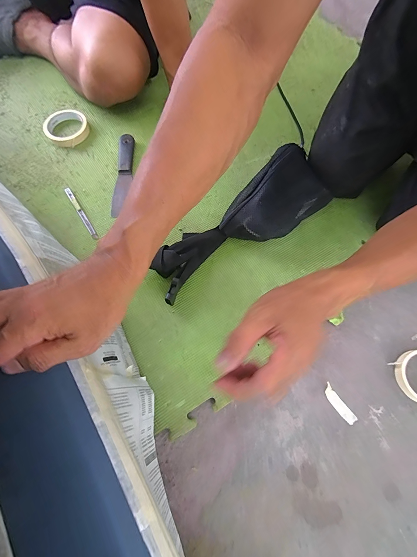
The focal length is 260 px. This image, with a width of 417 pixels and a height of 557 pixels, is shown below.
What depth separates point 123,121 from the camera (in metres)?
0.61

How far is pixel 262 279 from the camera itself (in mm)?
481

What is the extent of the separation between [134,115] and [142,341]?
52.3 centimetres

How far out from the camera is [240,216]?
1.520ft

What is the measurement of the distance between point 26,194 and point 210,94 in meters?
0.50

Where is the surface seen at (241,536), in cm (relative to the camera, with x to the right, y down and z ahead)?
(4.6, 36.4, 36.9)

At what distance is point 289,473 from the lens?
1.302 feet

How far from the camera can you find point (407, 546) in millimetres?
371

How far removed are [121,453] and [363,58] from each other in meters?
0.62

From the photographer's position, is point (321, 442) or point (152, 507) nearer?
point (152, 507)

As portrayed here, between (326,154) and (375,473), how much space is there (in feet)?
1.74

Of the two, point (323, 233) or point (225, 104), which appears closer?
point (225, 104)

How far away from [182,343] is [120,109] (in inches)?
22.59

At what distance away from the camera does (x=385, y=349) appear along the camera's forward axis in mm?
466

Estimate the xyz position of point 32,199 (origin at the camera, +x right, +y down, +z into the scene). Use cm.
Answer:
(-36.6, -16.5, 54.2)

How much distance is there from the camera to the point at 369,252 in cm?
29.6

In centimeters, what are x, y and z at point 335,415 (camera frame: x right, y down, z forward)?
(20.9, 22.4, 42.9)

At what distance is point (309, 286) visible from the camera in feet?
0.87

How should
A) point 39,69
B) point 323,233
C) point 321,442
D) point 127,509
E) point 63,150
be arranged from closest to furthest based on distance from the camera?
point 127,509
point 321,442
point 323,233
point 63,150
point 39,69

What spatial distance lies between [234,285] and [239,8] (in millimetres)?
354

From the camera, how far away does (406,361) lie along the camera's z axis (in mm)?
441

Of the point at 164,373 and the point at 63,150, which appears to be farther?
the point at 63,150

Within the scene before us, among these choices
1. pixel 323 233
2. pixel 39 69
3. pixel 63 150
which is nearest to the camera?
pixel 323 233
